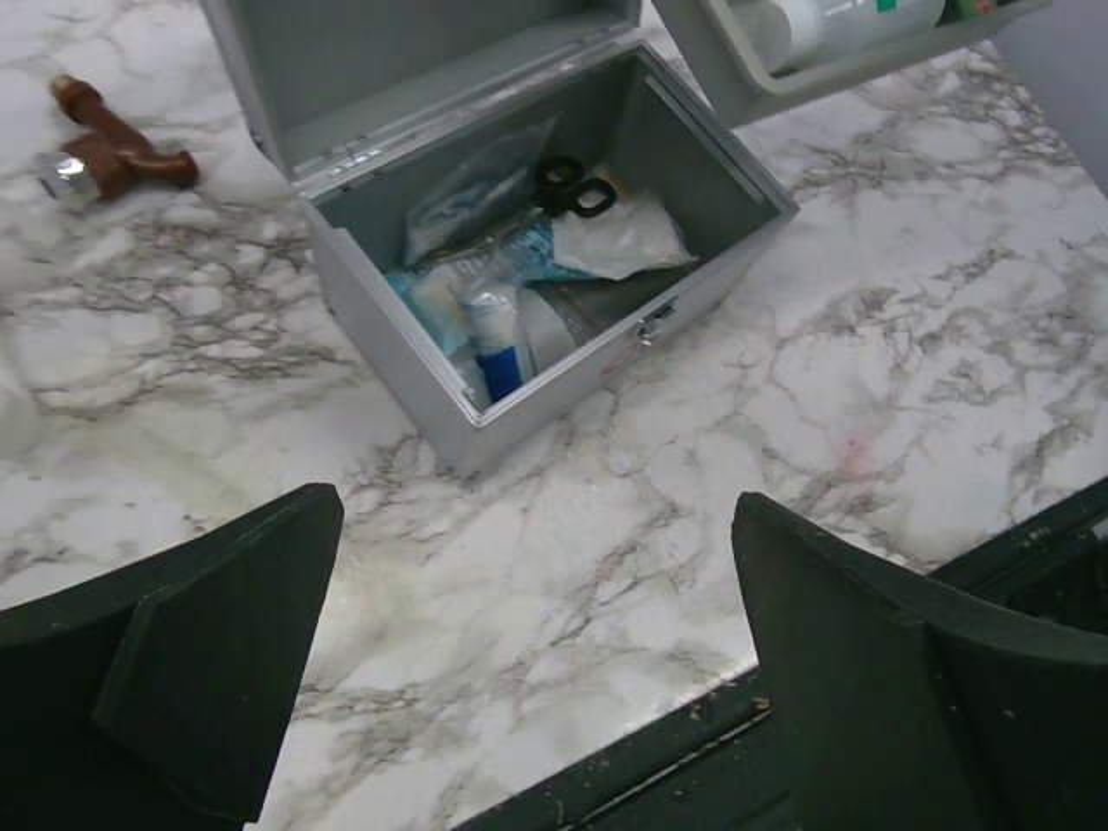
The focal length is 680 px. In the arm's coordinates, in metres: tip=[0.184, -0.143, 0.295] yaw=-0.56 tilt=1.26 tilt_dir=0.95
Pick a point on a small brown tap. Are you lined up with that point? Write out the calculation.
Small brown tap: pixel (97, 165)
Going straight down, the gripper lands at: (459, 626)
Offset right in the image ~ -0.249 m
Offset up in the image ~ 0.276 m
Image right, in the arm's axes = (cos(yaw), sin(yaw)) = (cos(-0.56), sin(-0.56)) = (0.847, -0.531)
Image up, in the arm's axes = (-sin(yaw), cos(yaw)) = (0.531, 0.847)
Move = offset right * image right + offset up * image up = -0.249 * (0.847, -0.531) + 0.276 * (0.531, 0.847) = (-0.064, 0.366) m
Goal = tip + move = (0.184, -0.143) + (-0.064, 0.366) = (0.120, 0.223) m
Distance to move = sqrt((-0.064)**2 + 0.366**2) = 0.372 m
Lined up (within 0.02 m)? 0.372 >= 0.02, so no
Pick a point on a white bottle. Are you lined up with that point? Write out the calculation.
White bottle: pixel (793, 33)
Going straight down, the gripper lands at: (459, 626)
Offset right in the image ~ 0.111 m
Offset up in the image ~ 0.215 m
Image right, in the arm's axes = (cos(yaw), sin(yaw)) = (cos(-0.56), sin(-0.56)) = (0.847, -0.531)
Image up, in the arm's axes = (-sin(yaw), cos(yaw)) = (0.531, 0.847)
Move = offset right * image right + offset up * image up = 0.111 * (0.847, -0.531) + 0.215 * (0.531, 0.847) = (0.208, 0.123) m
Goal = tip + move = (0.184, -0.143) + (0.208, 0.123) = (0.392, -0.020) m
Distance to move = sqrt(0.208**2 + 0.123**2) = 0.242 m
Lined up (within 0.02 m)? 0.242 >= 0.02, so no
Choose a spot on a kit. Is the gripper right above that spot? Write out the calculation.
Kit: pixel (371, 96)
Going straight down, the gripper lands at: (459, 626)
Offset right in the image ~ -0.073 m
Offset up in the image ~ 0.280 m
Image right, in the arm's axes = (cos(yaw), sin(yaw)) = (cos(-0.56), sin(-0.56)) = (0.847, -0.531)
Image up, in the arm's axes = (-sin(yaw), cos(yaw)) = (0.531, 0.847)
Move = offset right * image right + offset up * image up = -0.073 * (0.847, -0.531) + 0.280 * (0.531, 0.847) = (0.087, 0.276) m
Goal = tip + move = (0.184, -0.143) + (0.087, 0.276) = (0.271, 0.133) m
Distance to move = sqrt(0.087**2 + 0.276**2) = 0.289 m
Lined up (within 0.02 m)? 0.289 >= 0.02, so no
